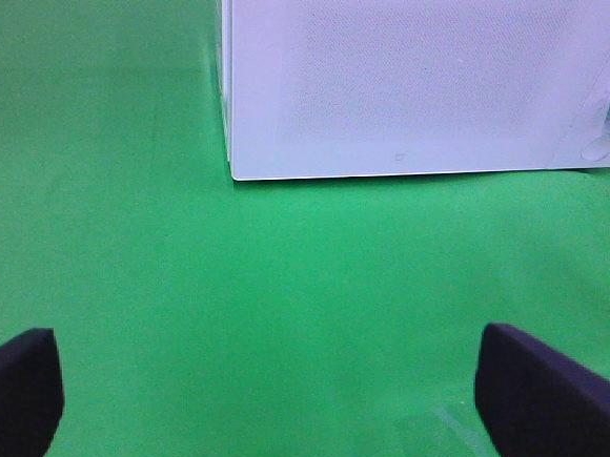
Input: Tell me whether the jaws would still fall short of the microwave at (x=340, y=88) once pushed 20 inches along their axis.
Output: no
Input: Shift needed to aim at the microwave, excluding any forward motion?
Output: right by 2.5 inches / up by 1.0 inches
